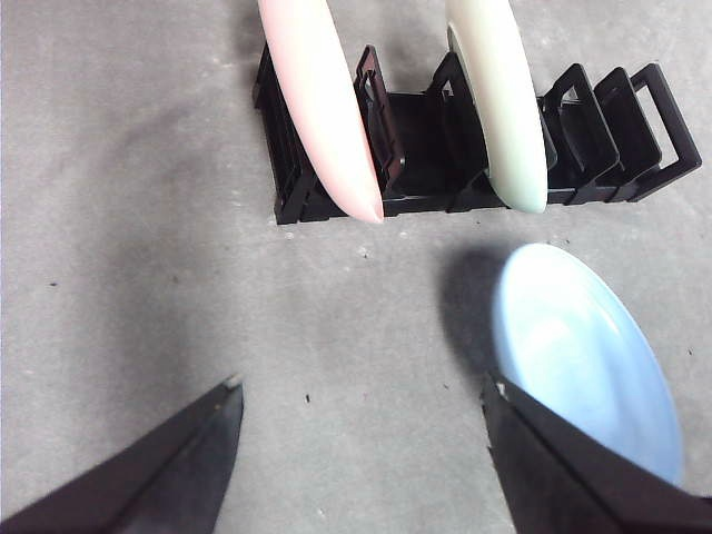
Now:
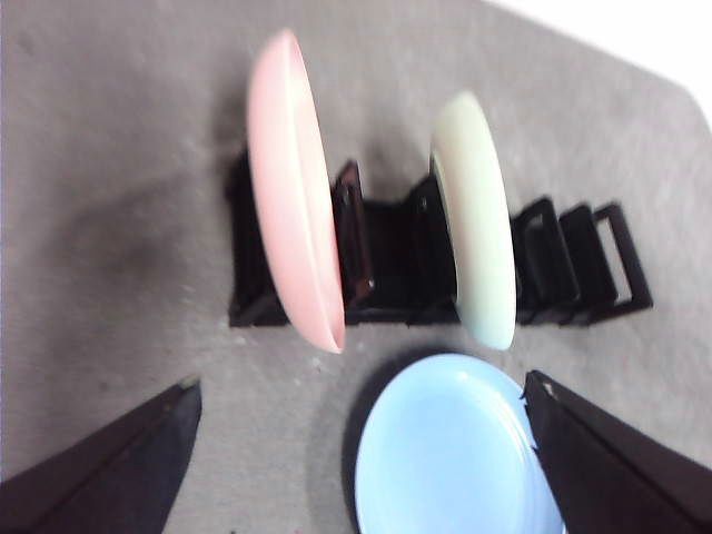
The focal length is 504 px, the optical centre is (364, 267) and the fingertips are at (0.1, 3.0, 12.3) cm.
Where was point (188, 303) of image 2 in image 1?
[237, 205]
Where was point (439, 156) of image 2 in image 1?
[455, 25]
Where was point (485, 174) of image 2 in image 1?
[500, 30]
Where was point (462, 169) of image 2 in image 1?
[478, 34]
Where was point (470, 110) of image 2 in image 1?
out of view
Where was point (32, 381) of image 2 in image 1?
[114, 278]
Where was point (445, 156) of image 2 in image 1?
[461, 23]
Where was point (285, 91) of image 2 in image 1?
out of view
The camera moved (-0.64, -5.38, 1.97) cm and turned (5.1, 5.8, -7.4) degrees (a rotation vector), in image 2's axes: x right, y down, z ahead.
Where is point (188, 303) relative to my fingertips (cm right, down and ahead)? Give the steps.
Same point in image 1: (237, 205)
Lens distortion: small
Without the rotation = (237, 205) rotated by (-5.1, -5.8, 7.4) degrees = (189, 229)
Disparity in y = 229 − 303 = -74 px
Pixels from centre = 229 − 267 = -38 px
Depth = (focal length × move down − pixels from centre × move ahead) ÷ disparity = (504 × (-5.38) − (-38) × 1.97) ÷ (-74) = (-2711.52 − (-74.86)) ÷ (-74) = -2636.66 ÷ (-74) = 35.6 cm
Right of the camera = (x − centre x) × depth ÷ focal length = (188 − 364) × 35.6 ÷ 504 = -12.4 cm
Down from the camera = (y − centre y) × depth ÷ focal length = (303 − 267) × 35.6 ÷ 504 = 2.5 cm
From the fingertips = (right, down, depth) − fingertips = (-12.4, 2.5, 35.6) − (0.1, 3.0, 12.3) = (-12.5, -0.5, 23.3) cm
Between the fingers? no
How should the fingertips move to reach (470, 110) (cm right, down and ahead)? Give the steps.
Same point in image 1: out of view, so can't triangulate
Depth ≈ 33.5 cm
Right of the camera = (x − centre x) × depth ÷ focal length = (470 − 364) × 33.5 ÷ 504 = 7.0 cm
Down from the camera = (y − centre y) × depth ÷ focal length = (110 − 267) × 33.5 ÷ 504 = -10.4 cm
From the fingertips = (right, down, depth) − fingertips = (7.0, -10.4, 33.5) − (0.1, 3.0, 12.3) = (6.9, -13.4, 21.2) cm
Between the fingers? no
